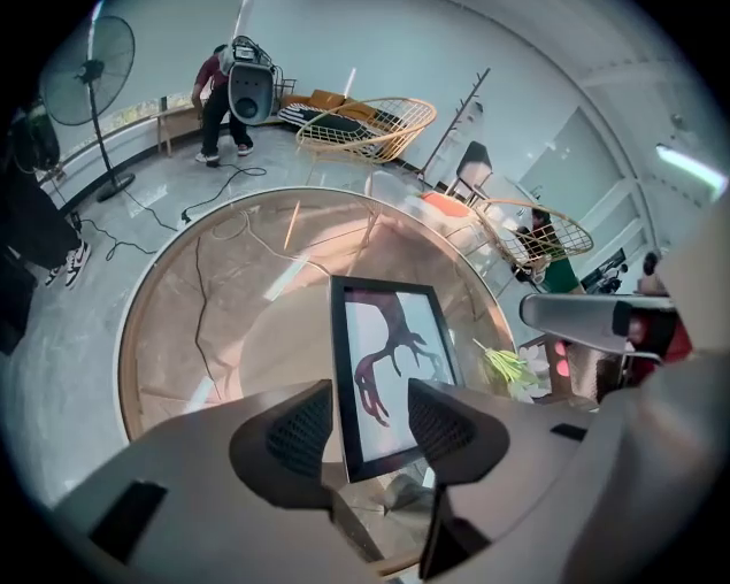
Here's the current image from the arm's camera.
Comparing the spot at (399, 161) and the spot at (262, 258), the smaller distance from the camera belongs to the spot at (262, 258).
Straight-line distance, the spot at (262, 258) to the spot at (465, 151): 2.84 meters.
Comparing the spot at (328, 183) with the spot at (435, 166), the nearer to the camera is the spot at (328, 183).
